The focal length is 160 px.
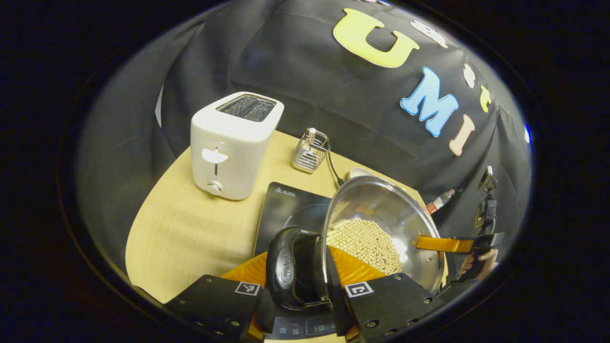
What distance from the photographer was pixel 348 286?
0.067 m

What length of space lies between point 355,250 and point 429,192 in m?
1.131

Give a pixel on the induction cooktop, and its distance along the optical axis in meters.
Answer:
(291, 209), 0.268 meters

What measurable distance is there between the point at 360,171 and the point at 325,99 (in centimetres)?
33.4

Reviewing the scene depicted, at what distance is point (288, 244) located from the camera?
0.319 ft

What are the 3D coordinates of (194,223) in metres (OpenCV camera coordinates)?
(-0.195, 0.099, 0.208)

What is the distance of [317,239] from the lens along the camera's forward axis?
0.127 m

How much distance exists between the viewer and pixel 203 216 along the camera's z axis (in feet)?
0.745

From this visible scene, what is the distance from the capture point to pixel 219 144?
0.178m

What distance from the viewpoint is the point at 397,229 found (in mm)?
258

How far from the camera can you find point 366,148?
2.161 feet

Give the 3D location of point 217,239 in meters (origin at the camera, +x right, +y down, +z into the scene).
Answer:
(-0.150, 0.128, 0.210)

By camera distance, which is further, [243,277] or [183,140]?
[183,140]

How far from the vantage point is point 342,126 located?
576 mm

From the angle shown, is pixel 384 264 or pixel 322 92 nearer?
pixel 384 264

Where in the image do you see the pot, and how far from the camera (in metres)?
(381, 224), 0.266 metres

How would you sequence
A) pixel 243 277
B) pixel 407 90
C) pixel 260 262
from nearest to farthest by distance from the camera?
pixel 243 277
pixel 260 262
pixel 407 90

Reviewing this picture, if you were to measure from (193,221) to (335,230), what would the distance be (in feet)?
0.809

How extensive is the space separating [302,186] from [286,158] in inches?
4.79
